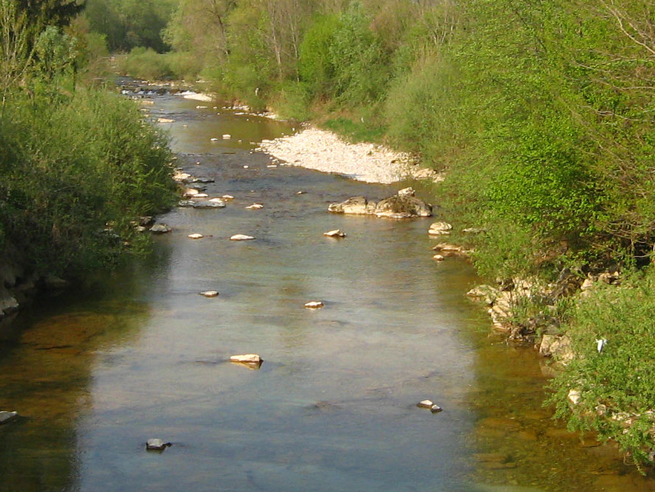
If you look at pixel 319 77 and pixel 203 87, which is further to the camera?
pixel 203 87

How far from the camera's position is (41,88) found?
26596 mm

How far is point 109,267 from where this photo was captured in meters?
24.0

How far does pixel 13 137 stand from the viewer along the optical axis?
22602 mm

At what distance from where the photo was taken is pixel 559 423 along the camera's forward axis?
585 inches

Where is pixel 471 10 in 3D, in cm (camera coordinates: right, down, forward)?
(345, -563, 2435)

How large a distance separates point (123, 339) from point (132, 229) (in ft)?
21.9

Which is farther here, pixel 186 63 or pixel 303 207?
pixel 186 63

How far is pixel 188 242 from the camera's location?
27797mm

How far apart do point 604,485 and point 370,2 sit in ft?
148

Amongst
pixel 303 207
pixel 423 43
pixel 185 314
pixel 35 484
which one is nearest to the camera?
pixel 35 484

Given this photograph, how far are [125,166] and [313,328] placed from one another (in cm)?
1054

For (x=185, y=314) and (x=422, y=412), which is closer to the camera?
(x=422, y=412)

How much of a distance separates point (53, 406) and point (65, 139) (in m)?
9.72

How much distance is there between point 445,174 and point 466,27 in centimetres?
794

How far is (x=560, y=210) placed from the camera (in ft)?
56.1

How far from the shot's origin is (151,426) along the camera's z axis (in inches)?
581

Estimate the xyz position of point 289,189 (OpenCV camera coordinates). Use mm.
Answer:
(-1330, -2011, 36247)

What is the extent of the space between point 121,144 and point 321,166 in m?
14.6

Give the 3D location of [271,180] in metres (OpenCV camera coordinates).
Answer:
(-2.06, -2.45, 38.30)

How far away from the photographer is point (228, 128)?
178ft

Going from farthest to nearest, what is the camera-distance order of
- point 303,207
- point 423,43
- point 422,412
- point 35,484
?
point 423,43, point 303,207, point 422,412, point 35,484

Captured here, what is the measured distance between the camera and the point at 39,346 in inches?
735
